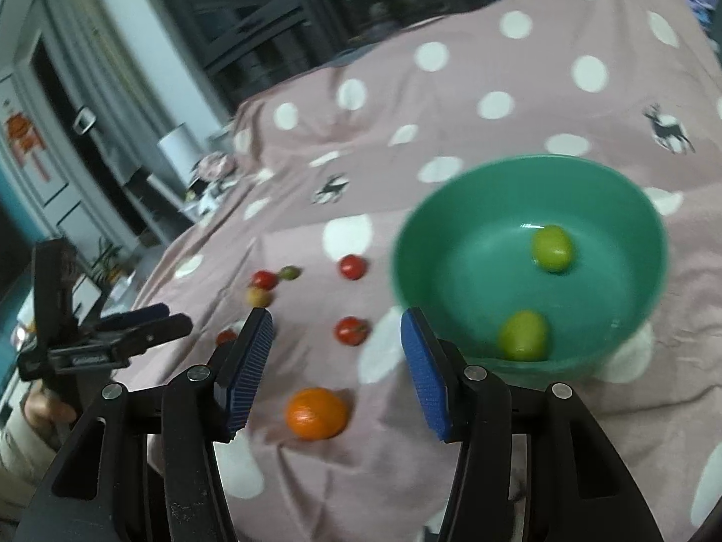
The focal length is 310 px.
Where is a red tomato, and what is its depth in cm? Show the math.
Location: (350, 330)
Opposite edges: (336, 325), (366, 337)
Size in the image = sqrt((366 - 336)**2 + (337 - 325)**2) = 32 px
True size ~ 2.9 cm
Depth = focal length * true size / size in the image = 310 * 2.9 / 32 = 28.1 cm
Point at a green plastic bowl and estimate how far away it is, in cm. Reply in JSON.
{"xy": [461, 263], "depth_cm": 27.3}
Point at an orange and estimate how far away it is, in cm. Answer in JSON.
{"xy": [316, 414], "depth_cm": 18.8}
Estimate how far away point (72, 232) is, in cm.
175.0
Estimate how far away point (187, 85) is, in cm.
129.2
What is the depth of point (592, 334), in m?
0.158
